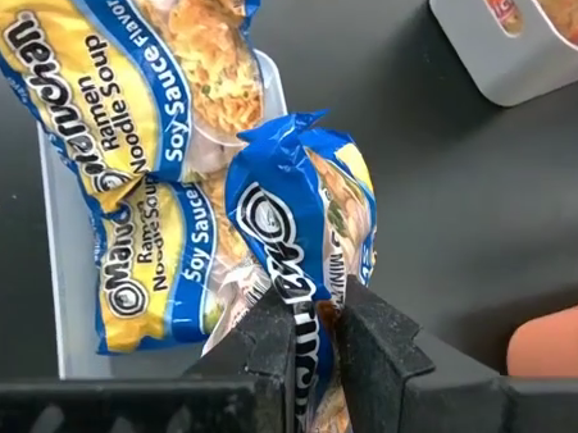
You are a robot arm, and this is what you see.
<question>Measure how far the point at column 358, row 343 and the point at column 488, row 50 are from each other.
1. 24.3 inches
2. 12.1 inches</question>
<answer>2.</answer>
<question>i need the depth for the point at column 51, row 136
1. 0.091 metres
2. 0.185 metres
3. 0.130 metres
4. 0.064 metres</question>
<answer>2.</answer>
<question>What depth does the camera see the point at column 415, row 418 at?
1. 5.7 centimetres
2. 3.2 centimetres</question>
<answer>1.</answer>
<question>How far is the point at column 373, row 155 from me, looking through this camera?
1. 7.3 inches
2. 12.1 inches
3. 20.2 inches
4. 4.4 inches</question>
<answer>2.</answer>
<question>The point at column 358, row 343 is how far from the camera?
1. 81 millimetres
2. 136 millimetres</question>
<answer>1.</answer>
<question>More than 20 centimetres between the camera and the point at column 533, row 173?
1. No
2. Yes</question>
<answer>2.</answer>
